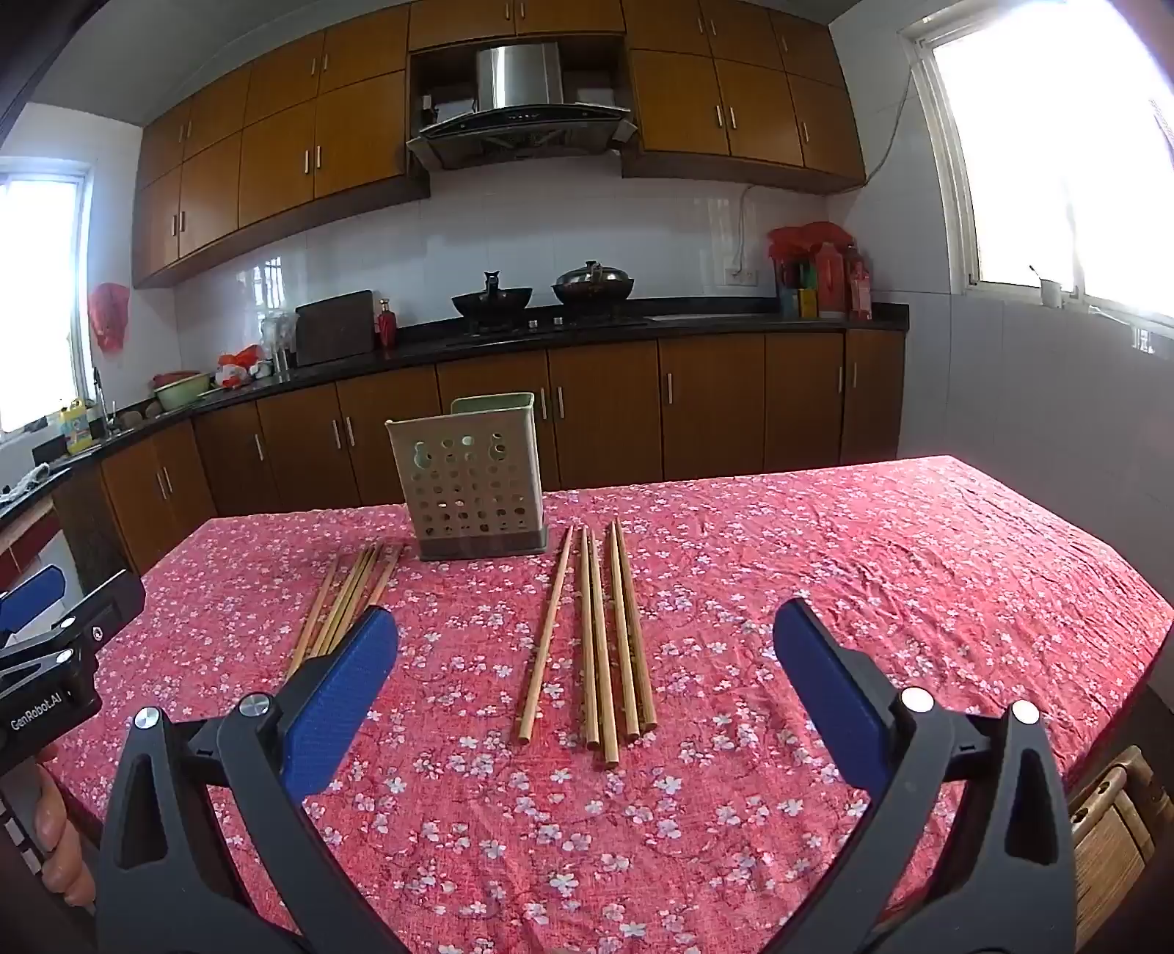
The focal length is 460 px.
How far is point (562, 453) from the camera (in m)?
1.574
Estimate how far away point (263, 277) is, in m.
1.677
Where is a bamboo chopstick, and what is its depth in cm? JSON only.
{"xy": [556, 591], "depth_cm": 35.5}
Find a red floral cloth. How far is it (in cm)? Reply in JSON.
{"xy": [478, 842], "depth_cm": 16.1}
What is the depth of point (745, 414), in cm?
159.6
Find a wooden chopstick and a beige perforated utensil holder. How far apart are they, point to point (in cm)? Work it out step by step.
Wooden chopstick: at (617, 577), depth ≈ 37.0 cm
Beige perforated utensil holder: at (467, 465), depth ≈ 38.8 cm
Offset in the image plane ≈ 16.0 cm
Depth offset = 38.8 − 37.0 = 1.8 cm
Straight-line distance = √(offset in the image plane² + depth offset²) = √(16.0² + 1.8²) = 16.1 cm
